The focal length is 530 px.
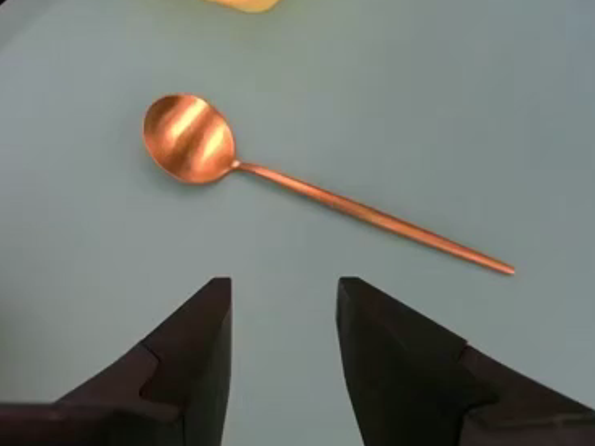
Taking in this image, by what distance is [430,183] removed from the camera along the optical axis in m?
0.30

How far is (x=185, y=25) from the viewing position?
324 millimetres

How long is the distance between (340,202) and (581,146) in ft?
0.52

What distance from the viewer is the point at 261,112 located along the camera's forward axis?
30.5cm

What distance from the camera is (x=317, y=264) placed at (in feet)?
0.89

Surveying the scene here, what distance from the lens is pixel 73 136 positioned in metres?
0.28

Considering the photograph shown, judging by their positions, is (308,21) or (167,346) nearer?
(167,346)

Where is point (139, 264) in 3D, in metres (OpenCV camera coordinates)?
(-0.079, 0.021, 0.255)

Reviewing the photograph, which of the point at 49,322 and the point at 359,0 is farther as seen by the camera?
the point at 359,0

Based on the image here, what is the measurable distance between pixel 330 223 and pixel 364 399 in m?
0.19

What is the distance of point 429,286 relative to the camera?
0.28m

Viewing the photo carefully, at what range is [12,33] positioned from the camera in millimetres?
299

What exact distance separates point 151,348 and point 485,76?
32.6 centimetres

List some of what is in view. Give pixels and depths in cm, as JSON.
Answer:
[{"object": "copper spoon", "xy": [191, 139], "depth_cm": 26.2}]

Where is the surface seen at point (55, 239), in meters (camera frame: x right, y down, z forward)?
(-0.122, 0.009, 0.252)

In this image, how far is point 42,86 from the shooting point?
287mm

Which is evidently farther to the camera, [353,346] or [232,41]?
[232,41]

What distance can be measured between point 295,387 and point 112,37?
0.23m
